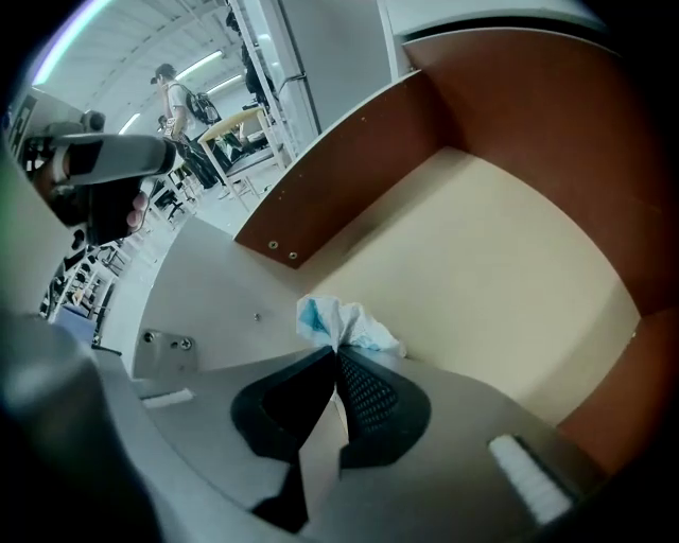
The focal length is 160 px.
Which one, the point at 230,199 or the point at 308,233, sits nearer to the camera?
the point at 308,233

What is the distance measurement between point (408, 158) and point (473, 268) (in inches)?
5.62

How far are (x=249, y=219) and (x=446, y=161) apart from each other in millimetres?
237

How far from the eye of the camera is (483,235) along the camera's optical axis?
4.35 inches

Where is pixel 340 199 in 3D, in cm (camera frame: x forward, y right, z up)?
(17.7, 0.3, 8.1)

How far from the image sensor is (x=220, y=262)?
0.470ft

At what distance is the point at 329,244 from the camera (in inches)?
8.38

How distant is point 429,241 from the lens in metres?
0.139

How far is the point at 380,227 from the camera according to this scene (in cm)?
17.5

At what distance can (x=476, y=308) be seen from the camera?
0.330ft

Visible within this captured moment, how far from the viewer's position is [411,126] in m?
0.130

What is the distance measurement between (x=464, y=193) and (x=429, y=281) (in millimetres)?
100

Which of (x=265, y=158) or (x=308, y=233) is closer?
(x=308, y=233)

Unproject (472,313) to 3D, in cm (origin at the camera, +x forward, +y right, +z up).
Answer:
(10.1, 10.5, -3.4)

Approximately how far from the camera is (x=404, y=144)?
14.5 cm

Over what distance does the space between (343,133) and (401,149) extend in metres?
0.071

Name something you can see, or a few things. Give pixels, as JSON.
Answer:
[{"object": "open drawer", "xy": [510, 116]}]

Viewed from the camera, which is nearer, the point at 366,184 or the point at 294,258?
the point at 366,184
